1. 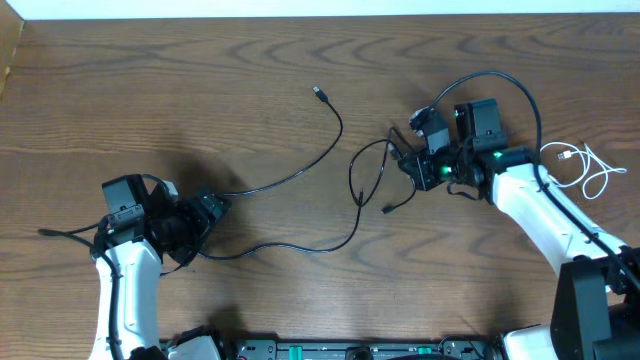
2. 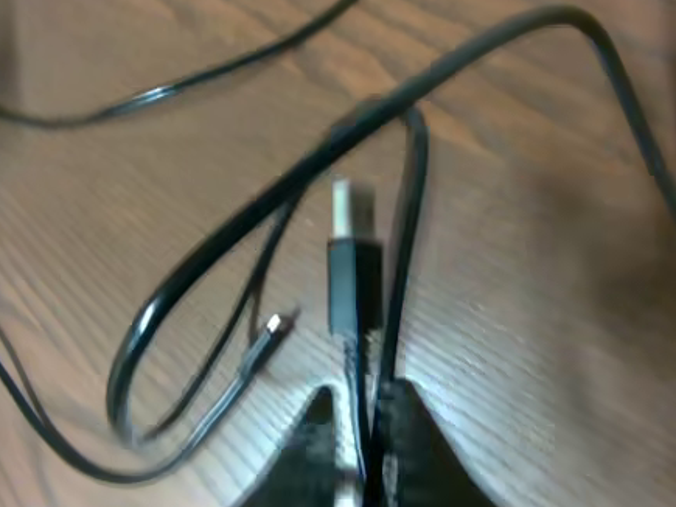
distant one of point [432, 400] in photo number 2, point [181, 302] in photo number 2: Point [181, 302] in photo number 2
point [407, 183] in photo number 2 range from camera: 19 centimetres
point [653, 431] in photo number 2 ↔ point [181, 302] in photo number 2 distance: 19 centimetres
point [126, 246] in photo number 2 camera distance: 25 centimetres
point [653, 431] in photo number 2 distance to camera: 15 centimetres
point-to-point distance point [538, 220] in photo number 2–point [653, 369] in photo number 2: 6 centimetres
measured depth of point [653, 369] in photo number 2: 15 centimetres
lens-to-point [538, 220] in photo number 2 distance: 17 centimetres
